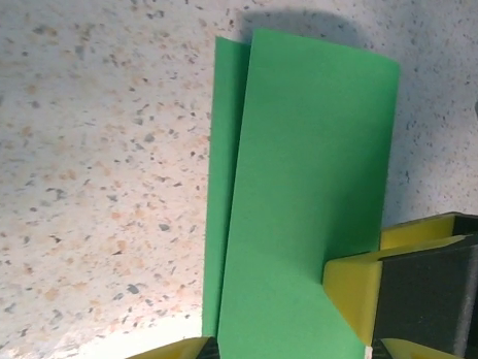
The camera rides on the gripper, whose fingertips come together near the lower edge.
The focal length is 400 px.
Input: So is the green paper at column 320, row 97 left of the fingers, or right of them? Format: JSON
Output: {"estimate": "right"}
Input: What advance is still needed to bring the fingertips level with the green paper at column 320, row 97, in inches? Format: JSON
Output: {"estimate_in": 4.7}
